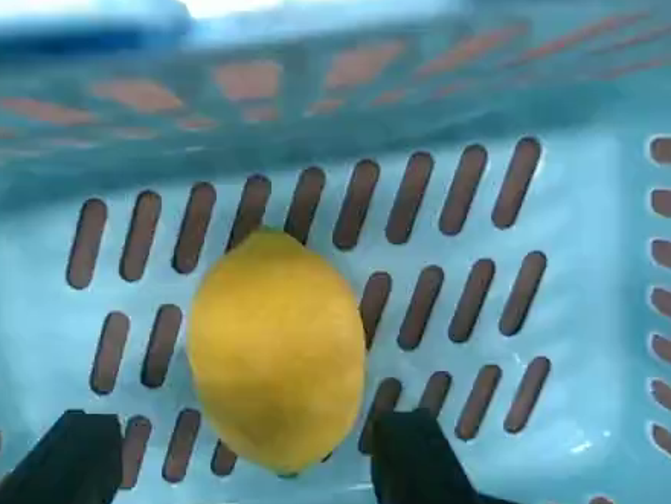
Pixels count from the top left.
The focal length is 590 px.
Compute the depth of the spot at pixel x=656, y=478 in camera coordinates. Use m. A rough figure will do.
0.25 m
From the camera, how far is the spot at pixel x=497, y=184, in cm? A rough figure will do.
24 cm
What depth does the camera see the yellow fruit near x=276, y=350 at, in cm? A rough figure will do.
19 cm
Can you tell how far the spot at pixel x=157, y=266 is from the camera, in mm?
235 mm
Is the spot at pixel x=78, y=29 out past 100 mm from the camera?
nope
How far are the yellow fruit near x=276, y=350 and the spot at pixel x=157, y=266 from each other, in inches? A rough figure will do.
3 in
